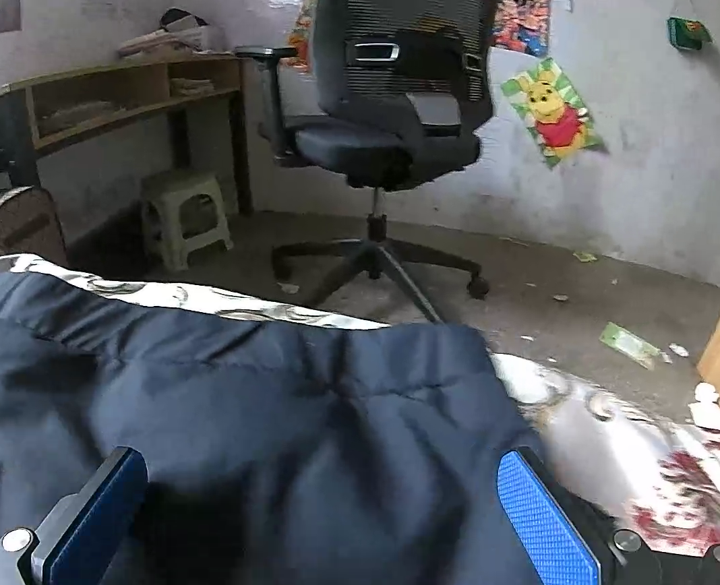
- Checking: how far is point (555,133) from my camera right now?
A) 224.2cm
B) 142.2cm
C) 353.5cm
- B) 142.2cm
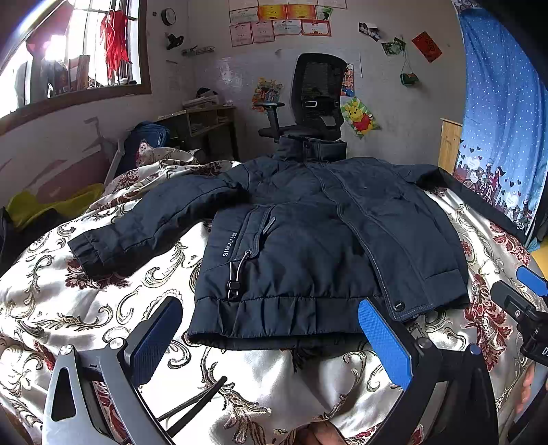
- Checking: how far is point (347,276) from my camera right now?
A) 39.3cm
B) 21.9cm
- B) 21.9cm
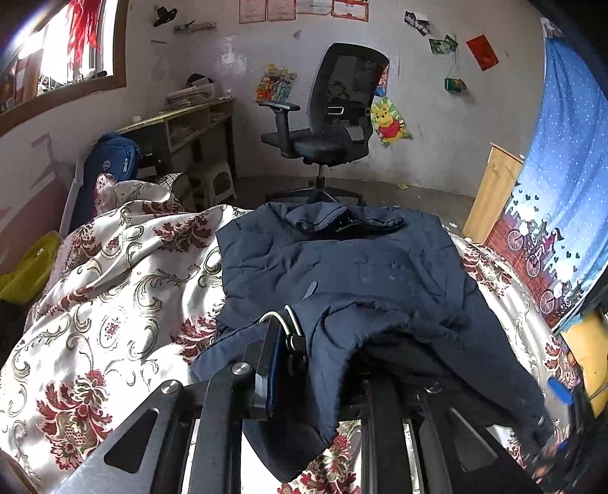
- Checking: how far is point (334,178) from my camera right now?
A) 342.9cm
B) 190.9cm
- B) 190.9cm
